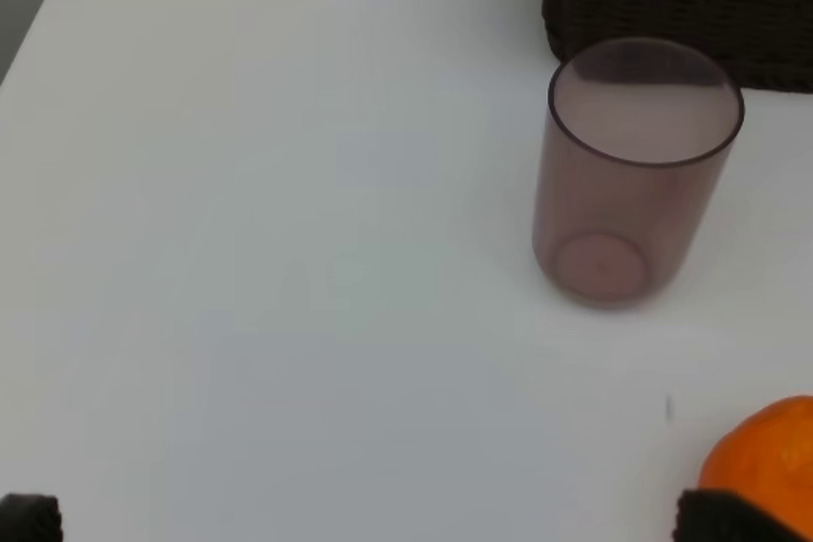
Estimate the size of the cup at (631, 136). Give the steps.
Physical size ≈ 10.9 cm
Opposite edges: (566, 291), (672, 42)
Size in pixels = √((672 − 566)² + (291 − 42)²) = 271 px
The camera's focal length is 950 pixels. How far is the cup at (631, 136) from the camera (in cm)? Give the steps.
Depth = focal length × physical size ÷ size in pixels = 950 × 10.9 ÷ 271 = 38.2 cm
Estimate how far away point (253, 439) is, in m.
0.386
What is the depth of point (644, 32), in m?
0.453
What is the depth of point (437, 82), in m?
0.498
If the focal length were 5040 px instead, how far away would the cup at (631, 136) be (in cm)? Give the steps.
Depth = focal length × physical size ÷ size in pixels = 5040 × 10.9 ÷ 271 = 202.7 cm
